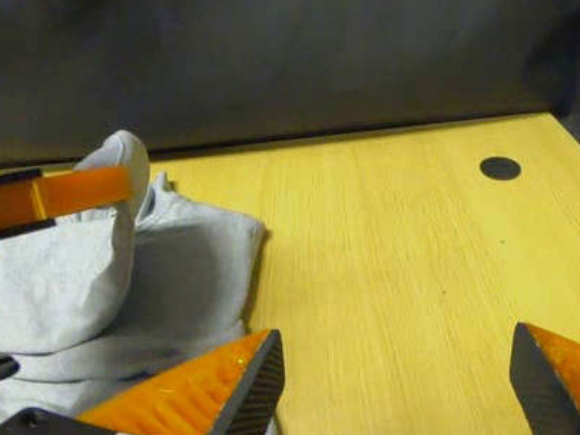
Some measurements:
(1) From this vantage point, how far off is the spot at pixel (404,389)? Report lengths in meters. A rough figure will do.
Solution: Roughly 0.34 m
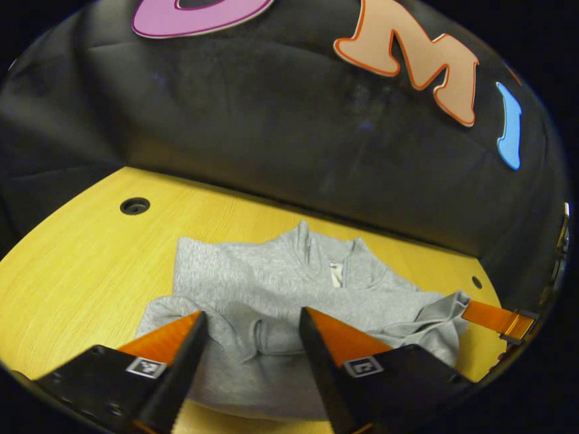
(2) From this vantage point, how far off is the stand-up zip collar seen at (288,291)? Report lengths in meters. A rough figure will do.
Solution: Roughly 0.23 m
